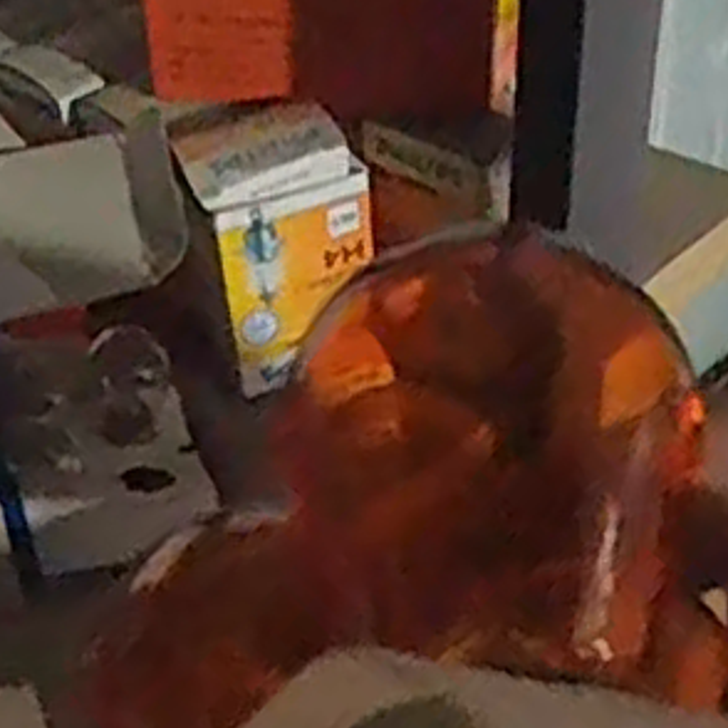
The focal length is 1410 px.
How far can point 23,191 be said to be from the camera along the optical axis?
40.0 cm

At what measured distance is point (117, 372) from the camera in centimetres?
39.5

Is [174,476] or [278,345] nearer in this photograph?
[174,476]

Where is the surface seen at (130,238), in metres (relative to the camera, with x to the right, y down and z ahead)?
(-0.065, -0.035, 0.391)

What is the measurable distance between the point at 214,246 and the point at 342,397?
0.255ft

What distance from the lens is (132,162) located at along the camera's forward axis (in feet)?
1.311

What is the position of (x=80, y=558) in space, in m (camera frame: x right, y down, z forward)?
(-0.075, 0.052, 0.375)

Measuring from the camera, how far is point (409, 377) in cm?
45.2

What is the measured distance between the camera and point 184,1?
424 mm

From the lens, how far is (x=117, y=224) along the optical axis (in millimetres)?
394

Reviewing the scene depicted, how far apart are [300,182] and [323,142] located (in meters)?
0.013

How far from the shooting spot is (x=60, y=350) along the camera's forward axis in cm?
38.9

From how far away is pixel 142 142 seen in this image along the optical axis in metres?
0.400

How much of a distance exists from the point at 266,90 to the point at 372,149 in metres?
0.038

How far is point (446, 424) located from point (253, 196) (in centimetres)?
10.4

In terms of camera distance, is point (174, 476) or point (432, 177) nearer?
point (174, 476)

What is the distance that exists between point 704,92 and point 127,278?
4.624 ft

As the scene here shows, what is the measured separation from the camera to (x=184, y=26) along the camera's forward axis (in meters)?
0.429

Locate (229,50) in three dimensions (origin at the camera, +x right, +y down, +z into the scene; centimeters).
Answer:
(-4.2, -9.6, 43.2)

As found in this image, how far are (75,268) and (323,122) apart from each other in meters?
0.083
